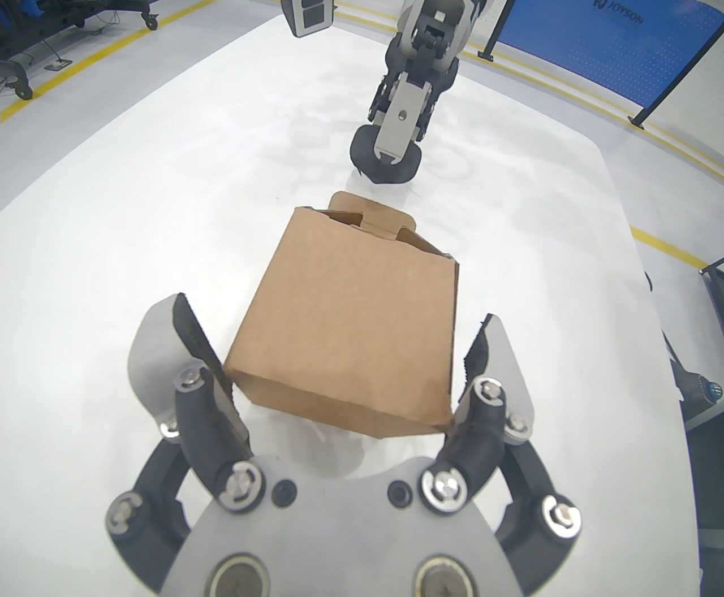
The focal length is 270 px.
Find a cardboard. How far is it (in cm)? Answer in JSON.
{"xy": [345, 334], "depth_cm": 9.8}
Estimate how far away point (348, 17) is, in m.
2.166
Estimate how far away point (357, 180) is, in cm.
26.3
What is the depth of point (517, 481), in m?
0.073
